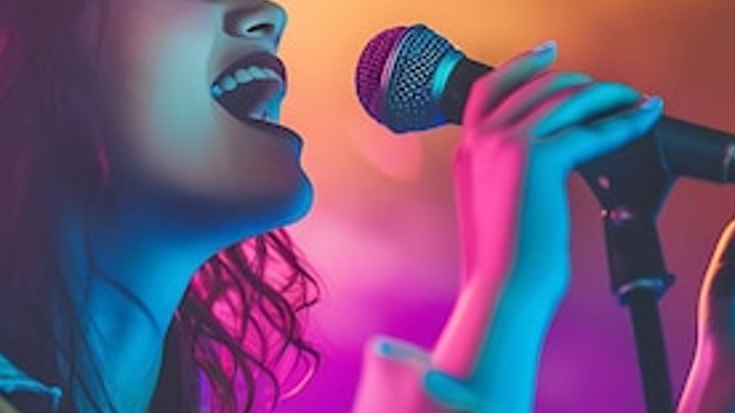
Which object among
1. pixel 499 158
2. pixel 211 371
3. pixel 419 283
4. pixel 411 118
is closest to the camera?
pixel 499 158

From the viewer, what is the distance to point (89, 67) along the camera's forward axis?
55.6 inches

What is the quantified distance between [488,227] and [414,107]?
302 mm

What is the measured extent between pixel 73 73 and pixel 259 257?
57 centimetres

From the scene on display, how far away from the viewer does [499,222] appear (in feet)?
3.16

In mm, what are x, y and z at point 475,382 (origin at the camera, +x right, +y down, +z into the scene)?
(70, 114, 873)

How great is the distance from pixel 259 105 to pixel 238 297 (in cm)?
65

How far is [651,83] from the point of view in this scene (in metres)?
3.46

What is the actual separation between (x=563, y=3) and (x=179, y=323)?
1.96 m

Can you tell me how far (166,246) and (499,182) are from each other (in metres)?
0.53

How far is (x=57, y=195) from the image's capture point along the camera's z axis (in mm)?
1393

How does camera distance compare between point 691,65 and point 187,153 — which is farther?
point 691,65

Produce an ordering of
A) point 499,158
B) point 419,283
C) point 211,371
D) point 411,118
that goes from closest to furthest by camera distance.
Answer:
point 499,158 < point 411,118 < point 211,371 < point 419,283

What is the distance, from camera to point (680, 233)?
3295mm

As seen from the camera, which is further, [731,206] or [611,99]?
[731,206]

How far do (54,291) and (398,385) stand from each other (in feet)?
1.99

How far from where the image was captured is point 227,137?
1384 millimetres

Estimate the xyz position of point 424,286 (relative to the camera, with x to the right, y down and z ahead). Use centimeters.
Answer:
(13, 19, 316)

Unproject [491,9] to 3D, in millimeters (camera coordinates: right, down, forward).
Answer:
(303, -483, 3330)

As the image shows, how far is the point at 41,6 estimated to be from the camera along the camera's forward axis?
1.44 meters

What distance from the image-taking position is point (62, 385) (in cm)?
130

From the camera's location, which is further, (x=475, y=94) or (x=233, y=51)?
(x=233, y=51)

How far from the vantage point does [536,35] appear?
3.35m
